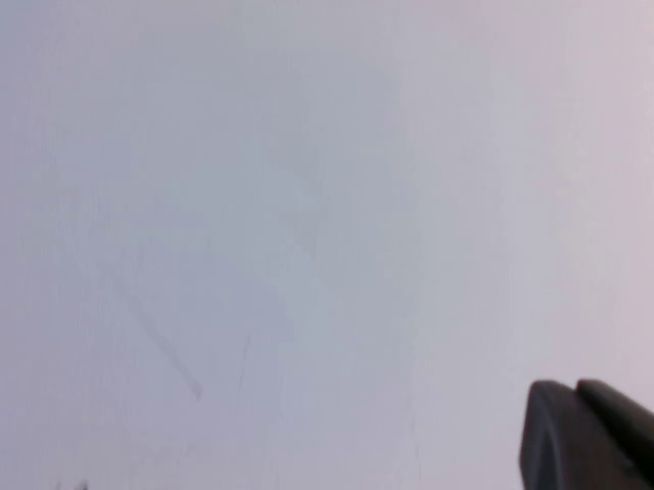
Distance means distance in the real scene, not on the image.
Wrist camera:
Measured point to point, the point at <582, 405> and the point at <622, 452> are 0.5 inches apart.
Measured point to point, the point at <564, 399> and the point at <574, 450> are 0.7 inches apart.
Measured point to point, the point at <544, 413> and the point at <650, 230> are 15.5 inches apart.
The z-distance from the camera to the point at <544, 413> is 4.2 inches.
